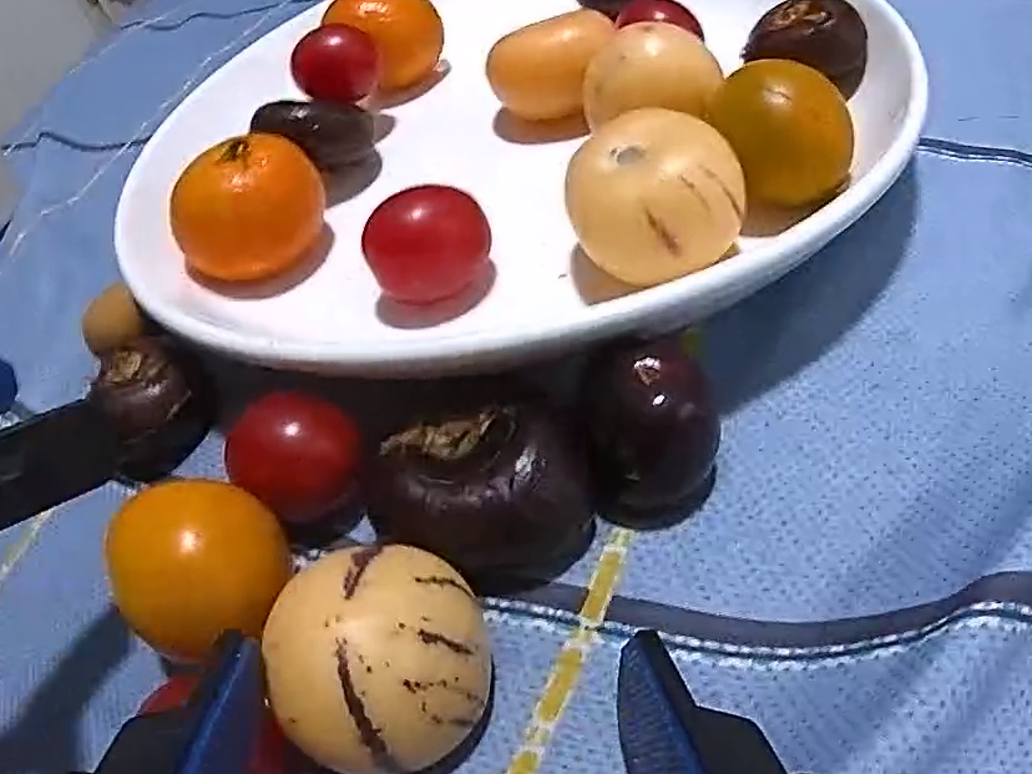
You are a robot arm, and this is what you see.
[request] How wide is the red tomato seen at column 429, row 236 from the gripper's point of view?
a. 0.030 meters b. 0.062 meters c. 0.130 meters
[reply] a.
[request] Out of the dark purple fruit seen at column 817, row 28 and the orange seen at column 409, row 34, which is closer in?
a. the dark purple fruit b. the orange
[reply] a.
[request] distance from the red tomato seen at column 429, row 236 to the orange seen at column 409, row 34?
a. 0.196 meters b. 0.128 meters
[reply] b.
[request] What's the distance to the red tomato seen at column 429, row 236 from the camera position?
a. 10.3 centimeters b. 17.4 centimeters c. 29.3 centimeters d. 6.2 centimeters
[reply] b.
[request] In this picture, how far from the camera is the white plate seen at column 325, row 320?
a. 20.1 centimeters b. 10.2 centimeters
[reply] a.
